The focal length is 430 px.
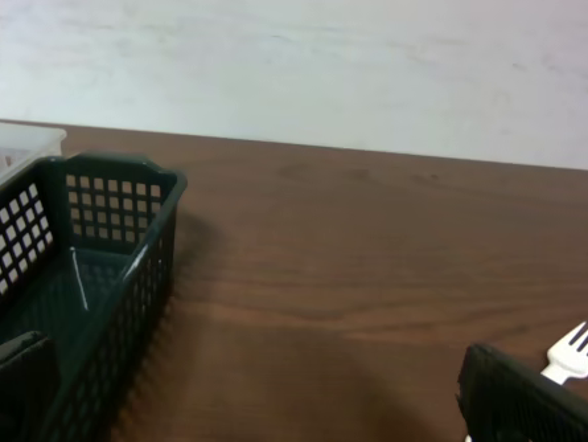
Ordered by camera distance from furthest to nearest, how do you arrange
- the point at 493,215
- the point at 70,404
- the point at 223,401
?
1. the point at 493,215
2. the point at 223,401
3. the point at 70,404

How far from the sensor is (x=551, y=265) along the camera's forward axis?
16.89 inches

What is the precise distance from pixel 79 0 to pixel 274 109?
278mm

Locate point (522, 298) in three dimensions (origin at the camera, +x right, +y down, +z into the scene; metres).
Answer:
(0.194, 0.066, 0.383)

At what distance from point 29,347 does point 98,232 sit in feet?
0.977

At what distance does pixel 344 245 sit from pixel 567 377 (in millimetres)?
197

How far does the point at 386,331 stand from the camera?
13.16 inches

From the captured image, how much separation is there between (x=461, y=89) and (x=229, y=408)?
485 mm

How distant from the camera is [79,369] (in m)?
0.184

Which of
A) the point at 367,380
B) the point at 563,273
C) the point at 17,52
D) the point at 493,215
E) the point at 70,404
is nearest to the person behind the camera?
the point at 70,404

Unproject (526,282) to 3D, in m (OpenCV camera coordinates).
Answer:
(0.206, 0.055, 0.401)

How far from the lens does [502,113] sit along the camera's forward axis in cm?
58.3

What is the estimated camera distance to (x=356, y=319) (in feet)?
1.120

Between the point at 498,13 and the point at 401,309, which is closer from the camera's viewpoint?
the point at 401,309

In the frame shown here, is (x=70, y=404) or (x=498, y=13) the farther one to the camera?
(x=498, y=13)

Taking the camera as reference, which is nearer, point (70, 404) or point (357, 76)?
point (70, 404)

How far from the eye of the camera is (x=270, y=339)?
1.033 feet

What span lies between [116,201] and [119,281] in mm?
157

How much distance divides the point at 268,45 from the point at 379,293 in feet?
1.118

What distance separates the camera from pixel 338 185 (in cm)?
52.3

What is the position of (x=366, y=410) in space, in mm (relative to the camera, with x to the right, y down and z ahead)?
(45, 120, 276)

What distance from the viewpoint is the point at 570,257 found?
0.443 meters

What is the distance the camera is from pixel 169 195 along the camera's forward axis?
1.004 ft
